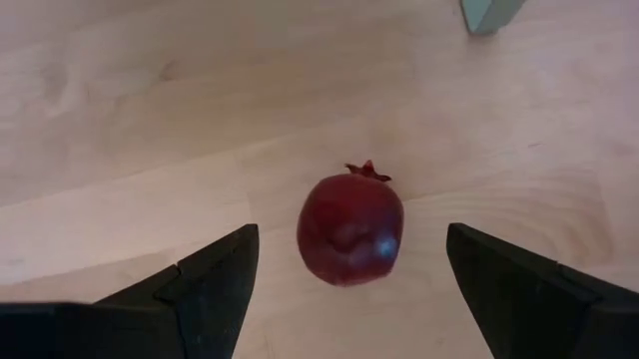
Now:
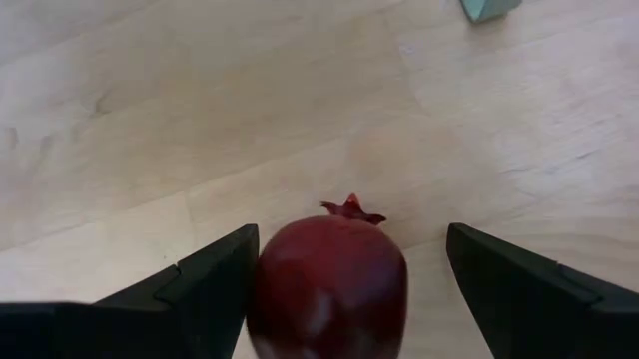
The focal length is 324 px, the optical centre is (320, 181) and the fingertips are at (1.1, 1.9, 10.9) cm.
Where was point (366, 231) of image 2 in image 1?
[378, 186]
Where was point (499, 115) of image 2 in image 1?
[480, 109]
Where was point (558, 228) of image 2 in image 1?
[514, 194]
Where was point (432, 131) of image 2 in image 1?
[431, 117]
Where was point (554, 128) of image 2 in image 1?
[517, 122]
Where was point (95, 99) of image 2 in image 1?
[160, 67]
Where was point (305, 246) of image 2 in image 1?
[338, 192]
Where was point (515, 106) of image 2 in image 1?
[493, 103]
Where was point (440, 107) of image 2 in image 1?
[438, 98]
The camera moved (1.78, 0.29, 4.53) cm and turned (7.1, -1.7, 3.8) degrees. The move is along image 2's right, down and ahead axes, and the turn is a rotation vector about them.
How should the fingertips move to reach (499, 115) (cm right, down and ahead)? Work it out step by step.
Same point in image 1: (480, 109)
Lens distortion: small
Without the rotation = (480, 109) rotated by (-7.1, 1.7, -3.8) degrees = (485, 139)
Shift in y = 139 − 115 = 24 px
Pixels from centre = 139 − 181 = -42 px
Depth = (focal length × move down − pixels from centre × move ahead) ÷ shift = (324 × 0.29 − (-42) × 4.53) ÷ 24 = (93.96 − (-190.26)) ÷ 24 = 284.22 ÷ 24 = 11.8 cm
Right of the camera = (x − centre x) × depth ÷ focal length = (499 − 320) × 11.8 ÷ 324 = 6.5 cm
Down from the camera = (y − centre y) × depth ÷ focal length = (115 − 181) × 11.8 ÷ 324 = -2.4 cm
From the fingertips = (right, down, depth) − fingertips = (6.5, -2.4, 11.8) − (1.1, 1.9, 10.9) = (5.4, -4.3, 0.9) cm
Is that point where the fingertips would close? no
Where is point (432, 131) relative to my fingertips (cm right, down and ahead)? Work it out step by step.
Same point in image 1: (431, 117)
Lens distortion: small
Without the rotation = (431, 117) rotated by (-7.1, 1.7, -3.8) degrees = (437, 150)
Shift in y = 150 − 131 = 19 px
Pixels from centre = 150 − 181 = -31 px
Depth = (focal length × move down − pixels from centre × move ahead) ÷ shift = (324 × 0.29 − (-31) × 4.53) ÷ 19 = (93.96 − (-140.43)) ÷ 19 = 234.39 ÷ 19 = 12.3 cm
Right of the camera = (x − centre x) × depth ÷ focal length = (432 − 320) × 12.3 ÷ 324 = 4.3 cm
Down from the camera = (y − centre y) × depth ÷ focal length = (131 − 181) × 12.3 ÷ 324 = -1.9 cm
From the fingertips = (right, down, depth) − fingertips = (4.3, -1.9, 12.3) − (1.1, 1.9, 10.9) = (3.2, -3.8, 1.4) cm
Is that point where the fingertips would close? no
